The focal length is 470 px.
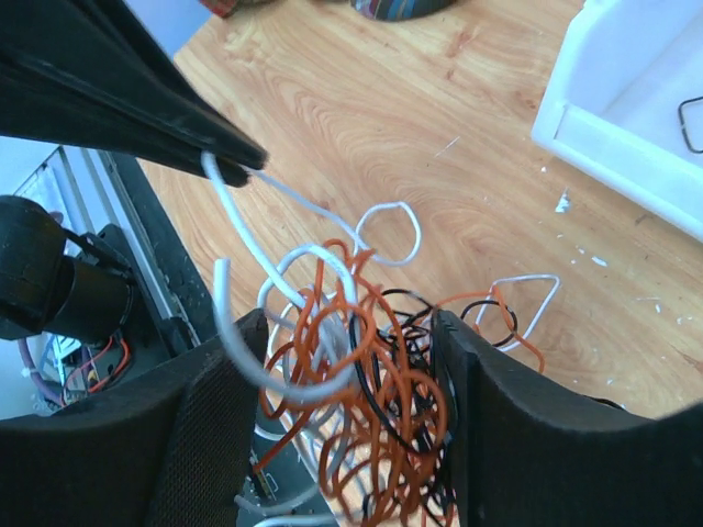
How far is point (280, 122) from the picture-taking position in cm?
43.0

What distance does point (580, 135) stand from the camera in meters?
0.248

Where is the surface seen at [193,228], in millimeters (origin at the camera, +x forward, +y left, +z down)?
(430, 141, -31)

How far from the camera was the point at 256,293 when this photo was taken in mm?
367

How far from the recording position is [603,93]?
0.271m

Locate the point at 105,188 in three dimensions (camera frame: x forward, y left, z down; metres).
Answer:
(0.527, 0.269, -0.083)

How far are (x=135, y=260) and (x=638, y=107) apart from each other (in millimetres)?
426

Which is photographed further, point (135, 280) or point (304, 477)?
point (135, 280)

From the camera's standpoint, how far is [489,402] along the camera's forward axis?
3.29 inches

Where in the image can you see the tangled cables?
(376, 422)

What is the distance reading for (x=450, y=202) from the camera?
1.036 ft

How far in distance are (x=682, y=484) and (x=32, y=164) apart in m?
0.733

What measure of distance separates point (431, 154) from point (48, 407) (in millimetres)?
400

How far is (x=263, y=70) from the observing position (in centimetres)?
47.1

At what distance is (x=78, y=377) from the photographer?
42.4 cm

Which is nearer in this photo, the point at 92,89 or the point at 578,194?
the point at 92,89

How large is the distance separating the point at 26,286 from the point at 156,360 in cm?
10.7

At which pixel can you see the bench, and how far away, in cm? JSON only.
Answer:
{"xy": [382, 122], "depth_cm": 37.1}

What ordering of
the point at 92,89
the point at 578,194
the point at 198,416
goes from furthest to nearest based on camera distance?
the point at 578,194, the point at 92,89, the point at 198,416
